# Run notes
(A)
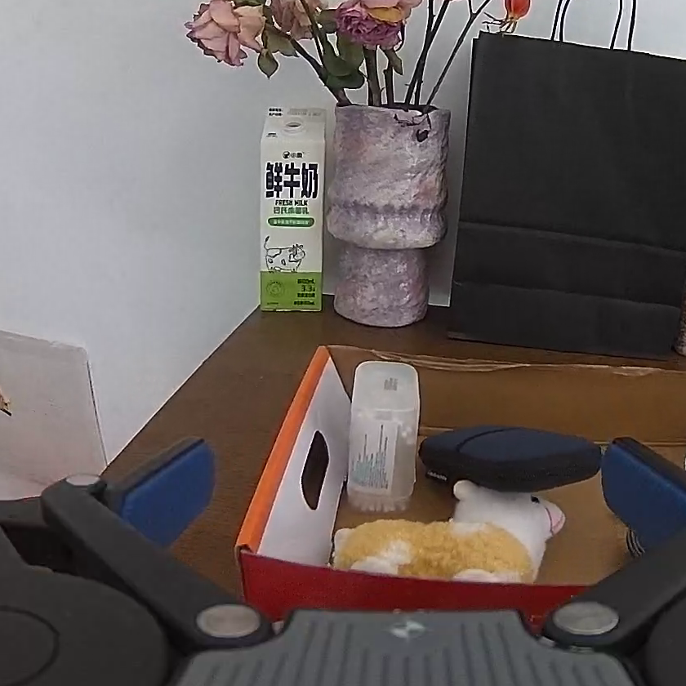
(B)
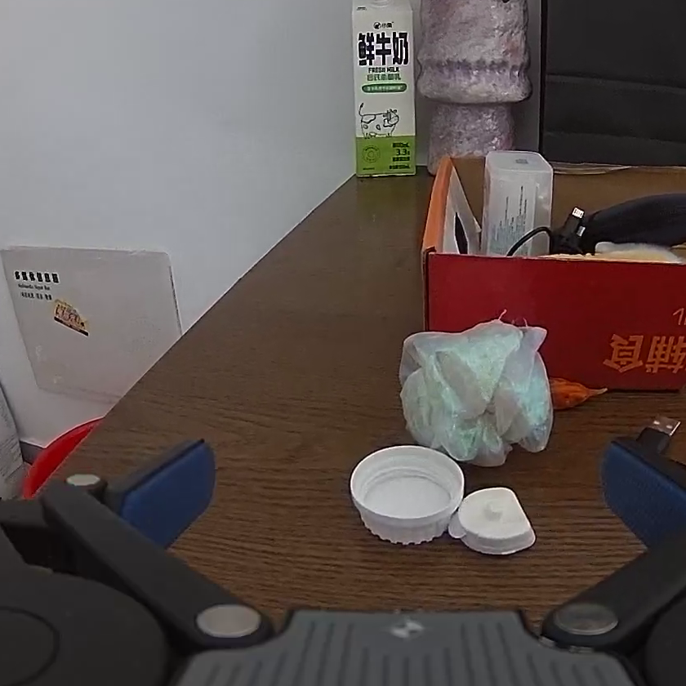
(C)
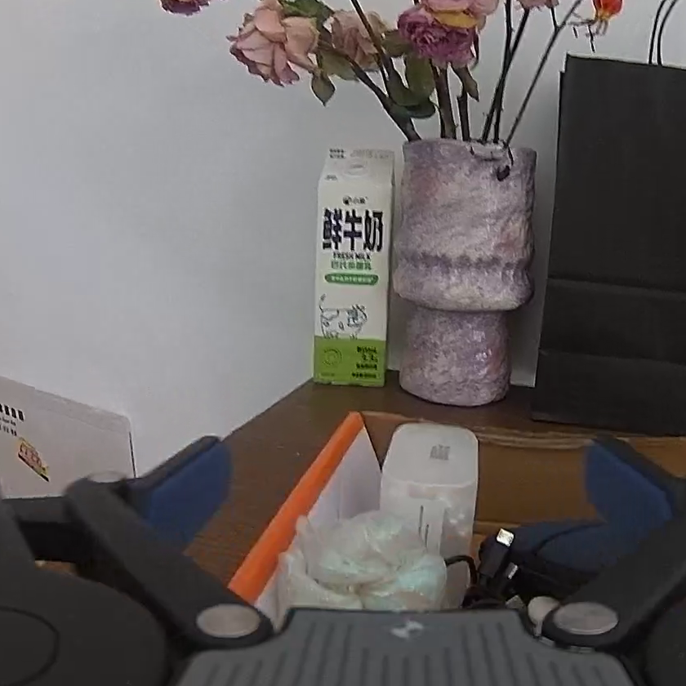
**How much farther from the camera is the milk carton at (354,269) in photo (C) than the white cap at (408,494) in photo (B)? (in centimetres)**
38 centimetres.

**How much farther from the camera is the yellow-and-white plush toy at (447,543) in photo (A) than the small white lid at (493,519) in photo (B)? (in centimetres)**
8 centimetres.

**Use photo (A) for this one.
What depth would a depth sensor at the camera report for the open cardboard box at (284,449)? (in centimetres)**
Approximately 33 centimetres.

